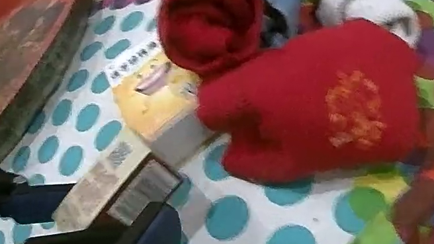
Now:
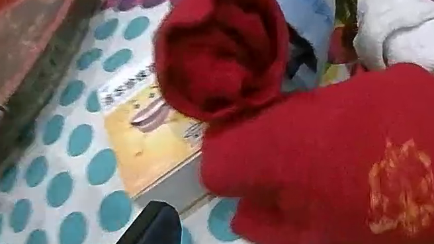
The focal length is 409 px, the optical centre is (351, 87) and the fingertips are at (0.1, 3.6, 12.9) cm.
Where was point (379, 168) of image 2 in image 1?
[334, 93]
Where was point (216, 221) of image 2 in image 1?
[210, 164]
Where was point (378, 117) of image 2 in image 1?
[335, 61]
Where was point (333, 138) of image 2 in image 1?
[300, 79]
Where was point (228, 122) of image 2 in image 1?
[216, 73]
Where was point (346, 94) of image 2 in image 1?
[309, 45]
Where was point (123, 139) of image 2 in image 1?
[130, 102]
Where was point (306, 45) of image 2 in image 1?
[279, 16]
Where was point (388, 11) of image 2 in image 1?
out of view
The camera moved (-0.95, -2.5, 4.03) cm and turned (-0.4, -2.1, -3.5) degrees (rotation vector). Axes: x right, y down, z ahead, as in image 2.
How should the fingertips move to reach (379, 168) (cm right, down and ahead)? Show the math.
Same point in image 1: (334, 93)
Lens distortion: small
Without the rotation = (334, 93) rotated by (0.4, 2.1, 3.5) degrees = (349, 90)
Parallax in y = 90 - 168 = -78 px
Pixels from centre = 90 - 87 = 3 px
Depth = (focal length * move down - pixels from centre * move ahead) / parallax = (409 * (-2.5) - 3 * 4.03) / (-78) = (-1022.5 - 12.09) / (-78) = -1034.59 / (-78) = 13.3 cm
Right of the camera = (x - centre x) * depth / focal length = (379 - 351) * 13.3 / 409 = 0.9 cm
Down from the camera = (y - centre y) * depth / focal length = (168 - 87) * 13.3 / 409 = 2.6 cm
Offset = (right, down, depth) - fingertips = (0.9, 2.6, 13.3) - (0.1, 3.6, 12.9) = (0.8, -1.0, 0.4) cm
If I closed now, would that point be between the fingertips? maybe
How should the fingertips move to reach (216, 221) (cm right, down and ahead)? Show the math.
Same point in image 1: (210, 164)
Lens distortion: too large to triangulate
Depth ≈ 17.3 cm
Right of the camera ≈ -6.2 cm
Down from the camera ≈ 6.1 cm
Offset = (right, down, depth) - fingertips = (-6.2, 6.1, 17.3) - (0.1, 3.6, 12.9) = (-6.3, 2.5, 4.4) cm
If I closed now, would that point be between the fingertips? no
